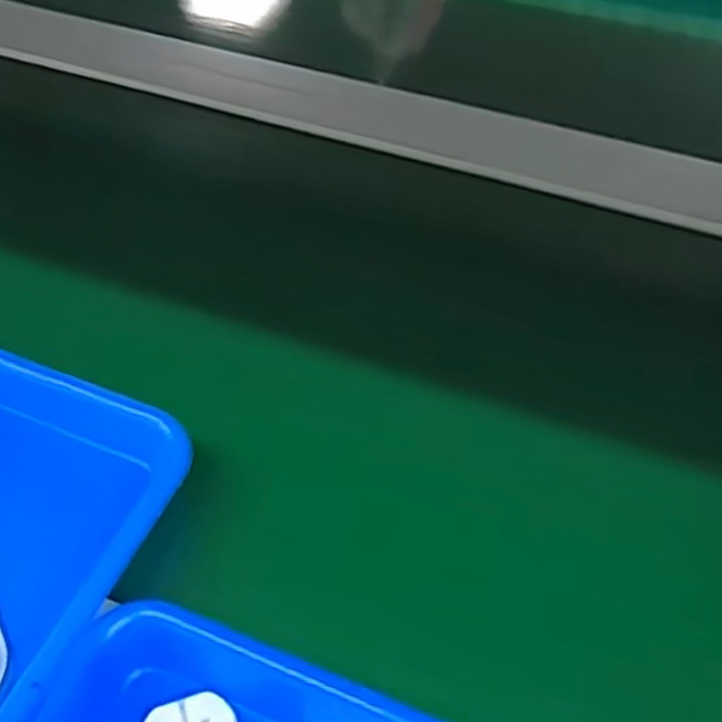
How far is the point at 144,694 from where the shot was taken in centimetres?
37.2

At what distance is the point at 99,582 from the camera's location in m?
0.378

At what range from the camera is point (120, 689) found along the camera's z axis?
367mm

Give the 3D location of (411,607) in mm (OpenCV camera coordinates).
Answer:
(40, 204, 762)

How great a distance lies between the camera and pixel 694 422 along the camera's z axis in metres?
0.738

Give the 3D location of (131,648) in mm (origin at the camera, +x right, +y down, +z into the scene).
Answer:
(-97, 119, 372)

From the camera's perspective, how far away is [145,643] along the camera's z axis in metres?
0.377

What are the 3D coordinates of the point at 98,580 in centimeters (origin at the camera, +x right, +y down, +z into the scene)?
(-11.3, 9.4, 37.8)

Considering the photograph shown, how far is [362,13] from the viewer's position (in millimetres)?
1215

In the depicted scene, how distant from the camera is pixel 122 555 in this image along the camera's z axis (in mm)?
389

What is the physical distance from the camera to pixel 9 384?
45.5cm

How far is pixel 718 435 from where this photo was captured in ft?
2.368
